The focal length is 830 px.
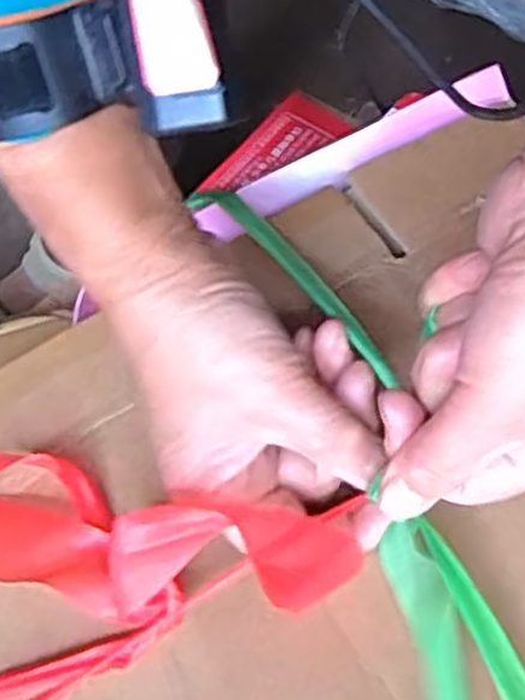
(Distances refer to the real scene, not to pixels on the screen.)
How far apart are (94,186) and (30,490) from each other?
5.97 inches

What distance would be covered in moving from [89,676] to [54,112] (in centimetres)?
19.9

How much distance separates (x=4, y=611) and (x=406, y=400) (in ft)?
0.61

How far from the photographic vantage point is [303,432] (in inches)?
11.70

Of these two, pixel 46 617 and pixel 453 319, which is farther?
pixel 46 617

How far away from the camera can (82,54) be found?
0.889ft

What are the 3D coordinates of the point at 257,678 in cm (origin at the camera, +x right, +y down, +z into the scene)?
(0.0, 10.9, 31.1)

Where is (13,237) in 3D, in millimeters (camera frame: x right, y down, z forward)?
(-240, -116, 836)

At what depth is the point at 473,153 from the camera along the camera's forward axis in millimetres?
419

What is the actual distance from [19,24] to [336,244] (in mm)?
190

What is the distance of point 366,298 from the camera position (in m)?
0.38

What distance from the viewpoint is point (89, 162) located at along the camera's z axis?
0.922ft

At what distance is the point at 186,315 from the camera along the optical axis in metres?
0.29

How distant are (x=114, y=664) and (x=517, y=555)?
0.484ft

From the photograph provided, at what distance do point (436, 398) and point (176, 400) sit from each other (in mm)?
89

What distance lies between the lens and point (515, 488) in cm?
27.8

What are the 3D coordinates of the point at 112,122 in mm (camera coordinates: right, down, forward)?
(-51, -79, 284)

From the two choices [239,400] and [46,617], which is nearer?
[239,400]

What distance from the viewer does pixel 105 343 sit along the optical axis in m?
0.40

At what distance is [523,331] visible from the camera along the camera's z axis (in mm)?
230
